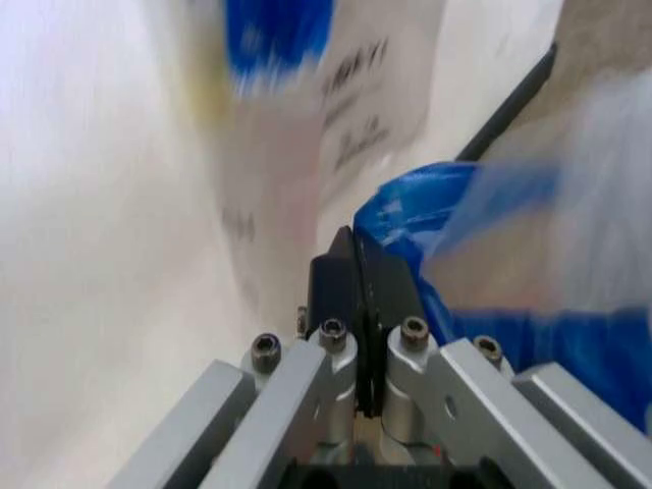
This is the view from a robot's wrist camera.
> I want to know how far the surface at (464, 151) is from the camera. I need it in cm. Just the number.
53.4
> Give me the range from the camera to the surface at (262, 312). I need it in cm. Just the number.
38.7
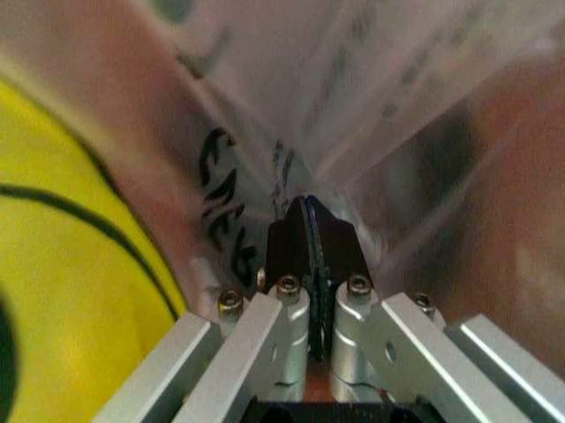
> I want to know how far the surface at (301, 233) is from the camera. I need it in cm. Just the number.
11.1
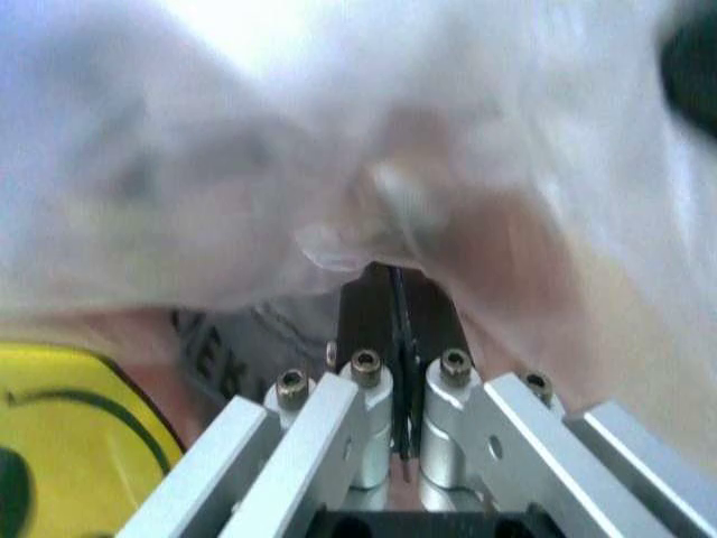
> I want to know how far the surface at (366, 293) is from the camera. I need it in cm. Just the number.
11.7
